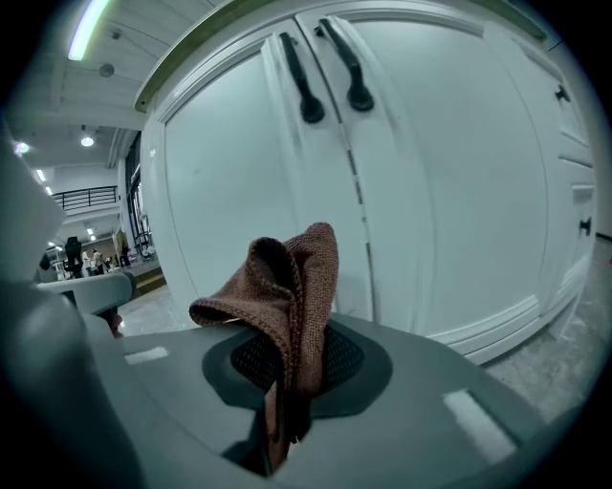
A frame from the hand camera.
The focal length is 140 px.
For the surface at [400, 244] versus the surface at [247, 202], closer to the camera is the surface at [400, 244].
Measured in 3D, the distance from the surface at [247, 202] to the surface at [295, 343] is 12.0 centimetres.
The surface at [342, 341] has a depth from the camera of 6.6 centimetres.
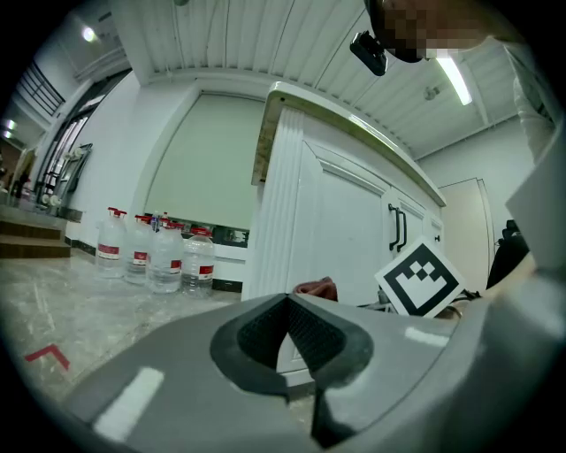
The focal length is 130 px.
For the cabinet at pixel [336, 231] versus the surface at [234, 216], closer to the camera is the cabinet at pixel [336, 231].
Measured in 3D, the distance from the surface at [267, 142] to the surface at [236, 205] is 108.1 centimetres.
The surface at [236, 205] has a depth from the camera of 134.9 centimetres.
